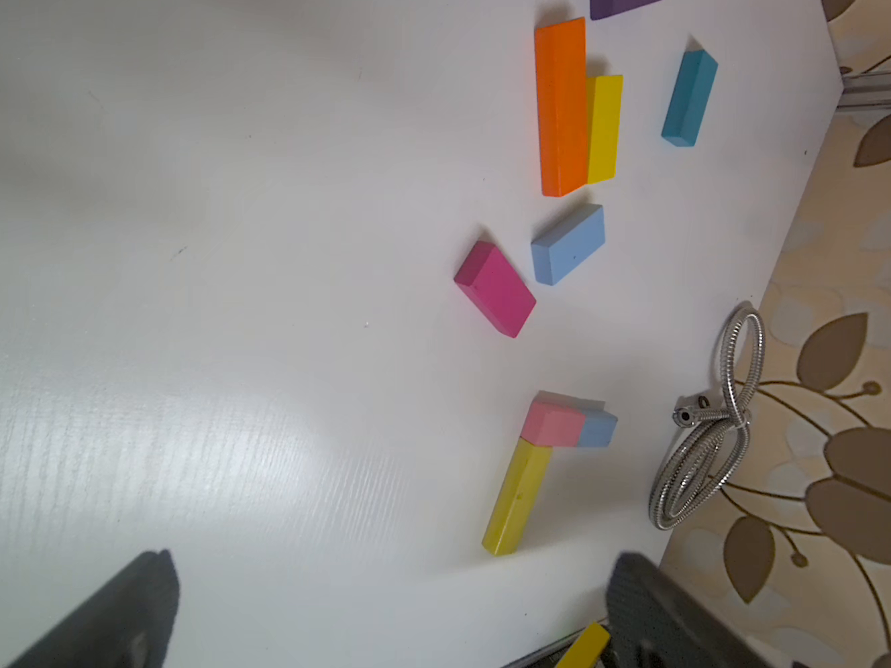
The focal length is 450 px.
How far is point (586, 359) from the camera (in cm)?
37.8
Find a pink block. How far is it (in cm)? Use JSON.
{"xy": [490, 282], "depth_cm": 26.6}
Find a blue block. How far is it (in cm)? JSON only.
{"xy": [571, 241], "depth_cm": 30.0}
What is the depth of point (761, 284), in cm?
58.1
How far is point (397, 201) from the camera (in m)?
0.23
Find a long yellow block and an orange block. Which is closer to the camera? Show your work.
Long yellow block: pixel (531, 459), depth ≈ 34.4 cm
Orange block: pixel (562, 39), depth ≈ 24.9 cm
Comparison: 24.9 < 34.4
Closer to the camera: orange block
